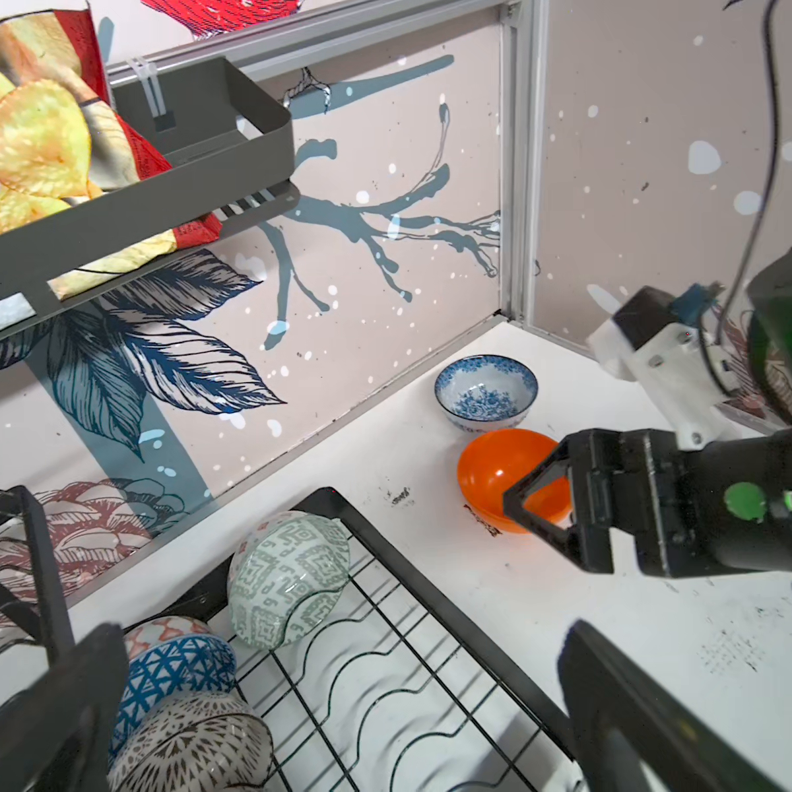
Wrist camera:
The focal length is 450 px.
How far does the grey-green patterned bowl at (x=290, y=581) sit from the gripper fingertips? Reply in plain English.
The fingertips are 33.5 centimetres from the grey-green patterned bowl at (x=290, y=581).
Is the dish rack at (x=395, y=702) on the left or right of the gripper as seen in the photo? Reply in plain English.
Right, judging by the image.
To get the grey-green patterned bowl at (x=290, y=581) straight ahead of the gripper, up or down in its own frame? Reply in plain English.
For pointing at the grey-green patterned bowl at (x=290, y=581), the required vertical shift in the gripper's frame is down.
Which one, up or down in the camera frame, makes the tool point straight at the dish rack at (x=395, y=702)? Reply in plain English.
Down, in the camera frame.
